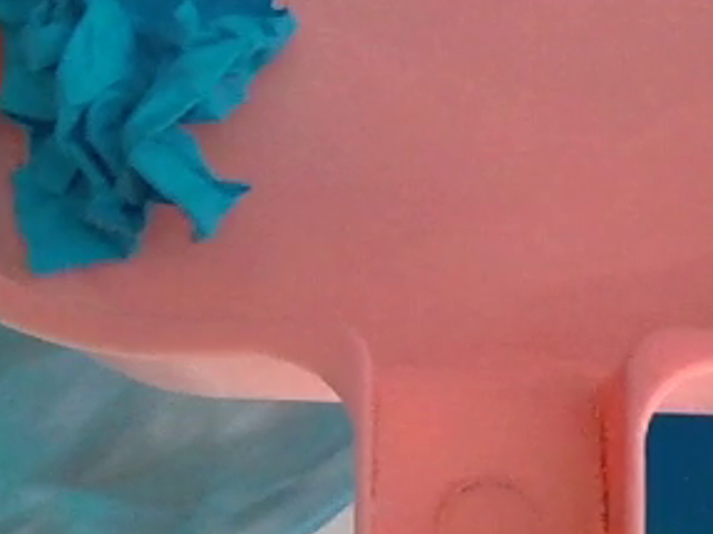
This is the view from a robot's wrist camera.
<question>How far back is the dustpan at [505, 60] relative to the surface at [557, 473], as seen by the camera?
1. 1.7 cm
2. 3.1 cm
3. 5.8 cm
4. 0.9 cm</question>
<answer>3.</answer>
<question>How far back is the surface at [78, 55] relative to the surface at [488, 527], as seen by the camera?
1. 9.4 cm
2. 18.8 cm
3. 2.4 cm
4. 4.7 cm</question>
<answer>4.</answer>
<question>How far back is the surface at [249, 284] relative to the surface at [689, 368], as seen by the camera?
1. 2.6 cm
2. 4.8 cm
3. 0.8 cm
4. 1.4 cm</question>
<answer>2.</answer>
<question>How much distance separates the camera from the surface at [594, 180]?
1. 4.9 cm
2. 13.7 cm
3. 2.9 cm
4. 8.2 cm</question>
<answer>2.</answer>
<question>How far off is the surface at [699, 252] from whoever took this picture?
1. 26.1 cm
2. 13.2 cm</question>
<answer>2.</answer>
